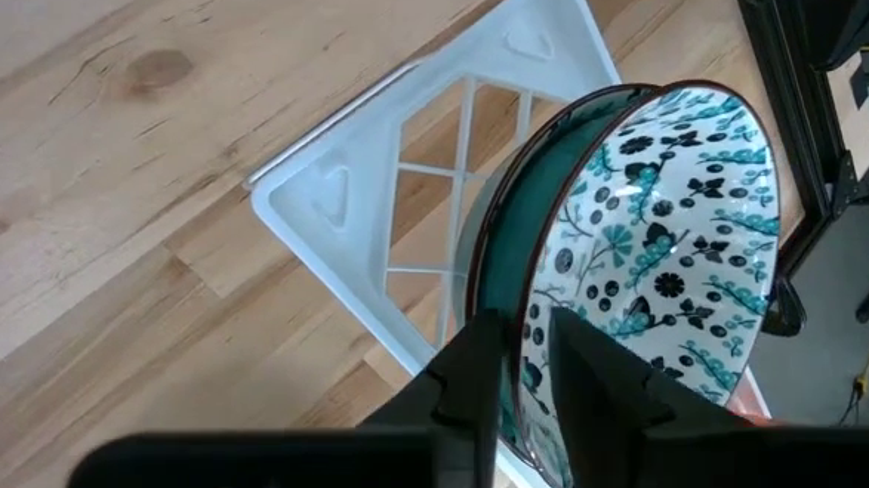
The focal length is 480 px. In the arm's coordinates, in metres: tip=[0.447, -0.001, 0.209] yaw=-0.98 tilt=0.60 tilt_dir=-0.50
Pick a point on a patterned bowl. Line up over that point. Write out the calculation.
Patterned bowl: pixel (653, 258)
Spot straight below the gripper: (317, 245)
Gap right in the picture ≈ 0.082 m
Gap up in the picture ≈ 0.007 m, after correcting for the viewing angle (in raw pixels, the point is below the landing spot)
Picture right, in the arm's axes = (cos(yaw), sin(yaw)) = (cos(-0.98), sin(-0.98)) = (0.557, -0.830)
Picture up, in the arm's axes = (-sin(yaw), cos(yaw)) = (0.830, 0.557)
Move = gap right × picture right + gap up × picture up = 0.082 × (0.557, -0.830) + 0.007 × (0.830, 0.557) = (0.051, -0.064) m
Target = tip + move = (0.447, -0.001) + (0.051, -0.064) = (0.498, -0.065) m
Distance to move = √(0.051² + (-0.064)²) = 0.082 m
Lined up to begin with (within 0.02 m)? 0.082 ≥ 0.02, so no
